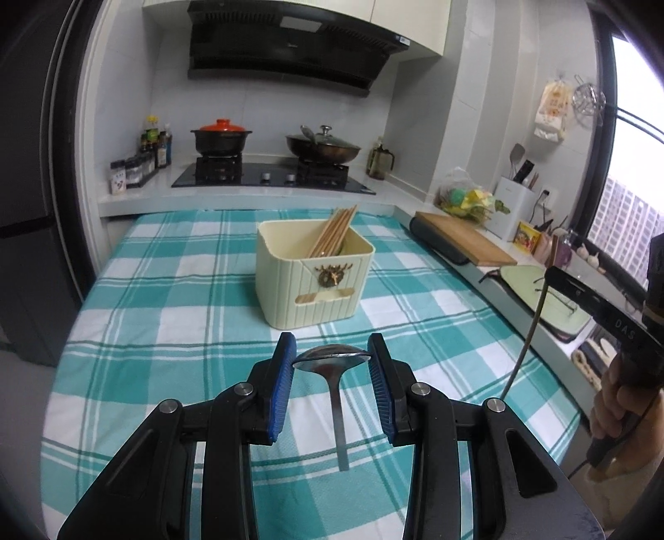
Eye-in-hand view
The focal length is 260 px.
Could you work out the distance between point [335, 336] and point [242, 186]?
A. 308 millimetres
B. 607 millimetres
B
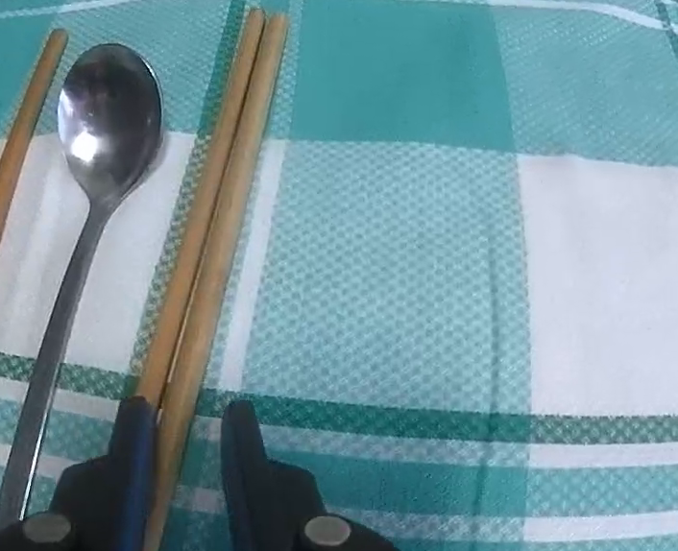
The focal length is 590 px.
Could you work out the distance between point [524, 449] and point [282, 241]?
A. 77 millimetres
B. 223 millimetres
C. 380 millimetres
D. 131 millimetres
A
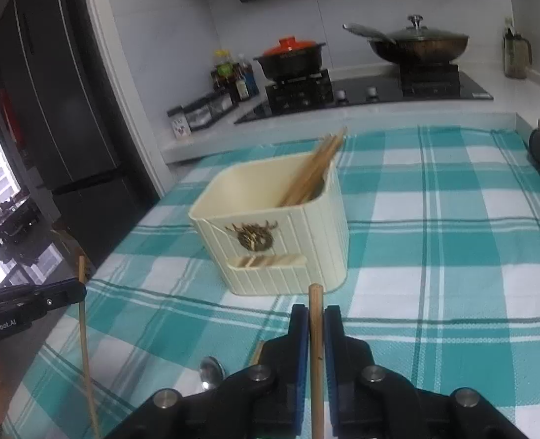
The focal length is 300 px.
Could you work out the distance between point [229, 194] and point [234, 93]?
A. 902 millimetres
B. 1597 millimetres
A
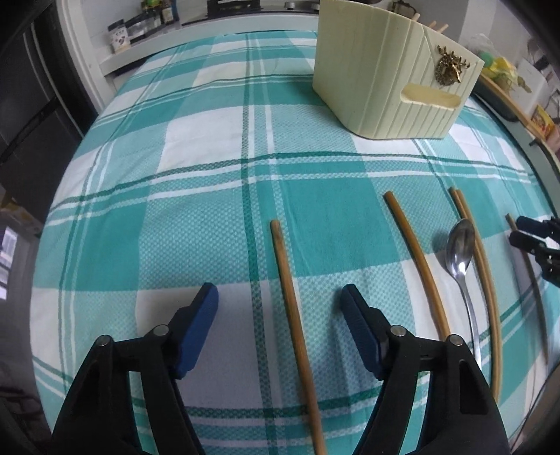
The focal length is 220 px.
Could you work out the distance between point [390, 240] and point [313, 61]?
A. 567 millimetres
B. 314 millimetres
B
